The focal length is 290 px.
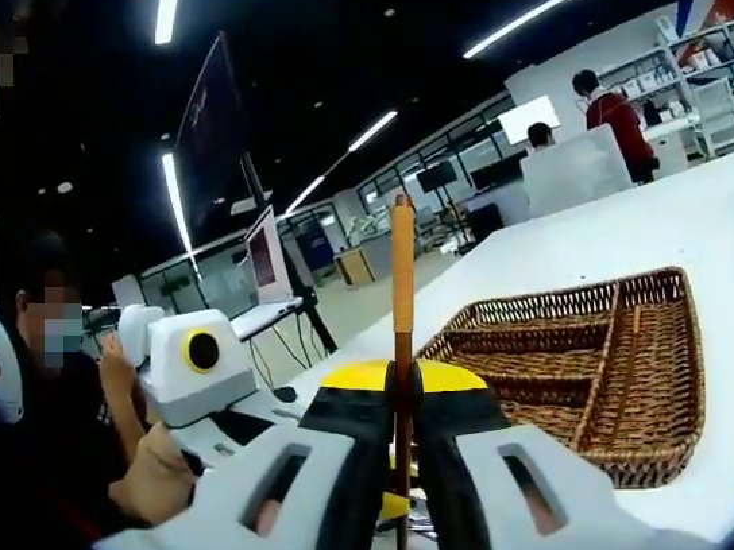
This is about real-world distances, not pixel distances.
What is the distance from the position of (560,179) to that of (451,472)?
119.5 cm

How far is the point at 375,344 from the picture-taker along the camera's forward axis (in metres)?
0.626

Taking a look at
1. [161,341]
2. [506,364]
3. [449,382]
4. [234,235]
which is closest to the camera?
[449,382]

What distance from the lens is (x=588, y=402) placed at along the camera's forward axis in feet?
0.507

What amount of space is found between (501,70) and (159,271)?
7.677 metres

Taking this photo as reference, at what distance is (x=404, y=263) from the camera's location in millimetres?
112

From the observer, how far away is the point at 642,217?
1.428ft

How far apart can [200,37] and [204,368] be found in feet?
8.642

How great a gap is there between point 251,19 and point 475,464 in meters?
2.839

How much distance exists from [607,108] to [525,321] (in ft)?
6.571

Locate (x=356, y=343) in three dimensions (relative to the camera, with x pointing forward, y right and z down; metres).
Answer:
(0.687, -0.026, 0.166)

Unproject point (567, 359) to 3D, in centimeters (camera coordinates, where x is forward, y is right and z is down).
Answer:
(26.2, 22.5, 10.5)

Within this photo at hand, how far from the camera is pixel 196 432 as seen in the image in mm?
123

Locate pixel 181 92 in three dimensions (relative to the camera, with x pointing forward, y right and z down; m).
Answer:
(1.895, -1.851, -1.643)

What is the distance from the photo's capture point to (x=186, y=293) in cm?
516.2

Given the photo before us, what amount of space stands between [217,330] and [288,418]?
0.066m

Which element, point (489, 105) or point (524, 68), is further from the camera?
point (489, 105)

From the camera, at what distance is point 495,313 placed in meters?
0.431

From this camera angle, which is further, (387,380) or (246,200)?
(246,200)

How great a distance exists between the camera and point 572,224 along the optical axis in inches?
27.44

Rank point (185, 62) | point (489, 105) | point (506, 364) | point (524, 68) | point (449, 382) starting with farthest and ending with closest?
point (489, 105)
point (524, 68)
point (185, 62)
point (506, 364)
point (449, 382)

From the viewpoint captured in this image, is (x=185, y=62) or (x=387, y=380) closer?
(x=387, y=380)

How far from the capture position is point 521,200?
3.512 meters
